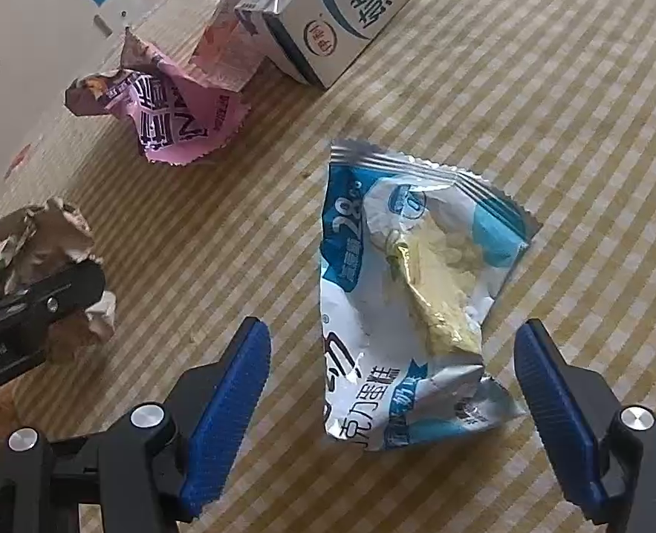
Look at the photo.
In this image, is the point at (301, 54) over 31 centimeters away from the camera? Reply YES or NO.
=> NO
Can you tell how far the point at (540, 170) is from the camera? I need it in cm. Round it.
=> The depth is 15 centimeters.
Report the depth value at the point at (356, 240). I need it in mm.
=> Somewhere near 131 millimeters.
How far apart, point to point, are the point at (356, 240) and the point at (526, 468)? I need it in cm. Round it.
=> Best guess: 9 centimeters.
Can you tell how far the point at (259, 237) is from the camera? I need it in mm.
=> Estimated at 193 millimeters.
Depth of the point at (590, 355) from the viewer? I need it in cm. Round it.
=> About 12 centimeters from the camera.
